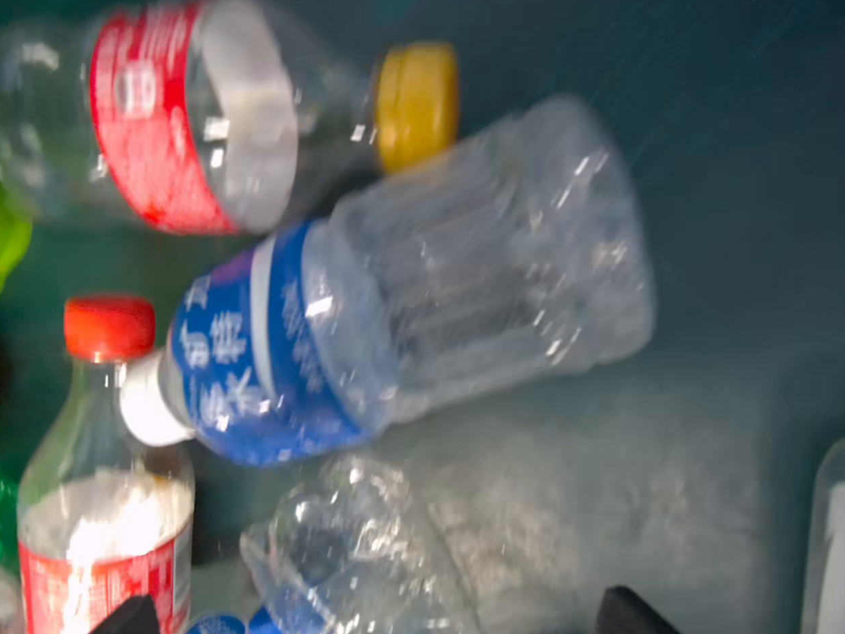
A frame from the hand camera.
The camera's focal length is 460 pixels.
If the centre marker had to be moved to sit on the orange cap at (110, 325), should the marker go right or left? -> Left
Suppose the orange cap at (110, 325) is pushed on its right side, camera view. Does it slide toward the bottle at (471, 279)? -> No
